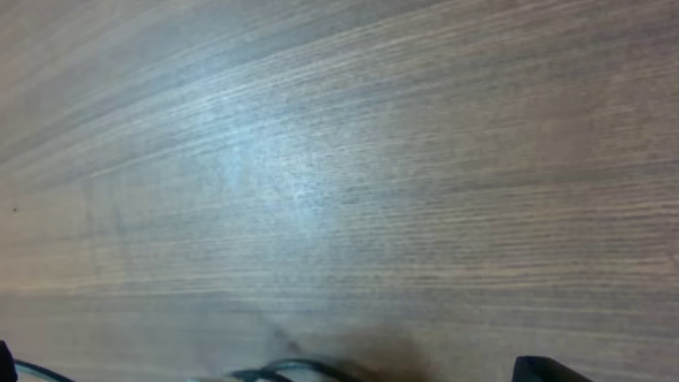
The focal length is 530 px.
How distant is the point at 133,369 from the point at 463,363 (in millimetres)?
276

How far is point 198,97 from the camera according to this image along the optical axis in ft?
1.201

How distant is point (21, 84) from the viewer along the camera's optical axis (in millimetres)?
467

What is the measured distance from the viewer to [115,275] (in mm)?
423

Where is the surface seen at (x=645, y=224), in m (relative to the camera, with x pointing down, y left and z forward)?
(0.015, -0.135, 0.252)

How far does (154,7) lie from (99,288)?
24.1cm

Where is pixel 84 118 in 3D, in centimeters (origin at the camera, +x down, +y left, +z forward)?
(-6.2, 21.9, 42.6)

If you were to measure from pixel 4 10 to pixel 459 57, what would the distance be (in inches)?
17.61

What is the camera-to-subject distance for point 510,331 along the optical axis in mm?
282

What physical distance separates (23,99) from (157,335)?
10.47 inches

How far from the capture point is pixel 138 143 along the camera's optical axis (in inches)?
15.64

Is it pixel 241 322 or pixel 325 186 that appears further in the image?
pixel 241 322

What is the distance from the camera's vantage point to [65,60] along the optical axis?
43.4 centimetres

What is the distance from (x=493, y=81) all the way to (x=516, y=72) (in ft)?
0.037

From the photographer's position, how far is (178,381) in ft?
1.301

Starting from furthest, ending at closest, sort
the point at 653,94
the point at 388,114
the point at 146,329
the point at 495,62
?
1. the point at 146,329
2. the point at 388,114
3. the point at 495,62
4. the point at 653,94

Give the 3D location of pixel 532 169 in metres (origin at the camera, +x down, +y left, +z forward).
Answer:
(-0.011, -0.093, 0.271)

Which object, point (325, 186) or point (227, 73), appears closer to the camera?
point (325, 186)

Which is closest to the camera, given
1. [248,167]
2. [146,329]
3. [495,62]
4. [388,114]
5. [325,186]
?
[495,62]

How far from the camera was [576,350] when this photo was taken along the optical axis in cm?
26.9

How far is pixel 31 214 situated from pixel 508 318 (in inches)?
17.04

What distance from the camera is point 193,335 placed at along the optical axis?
38.5 cm

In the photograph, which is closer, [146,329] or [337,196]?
[337,196]
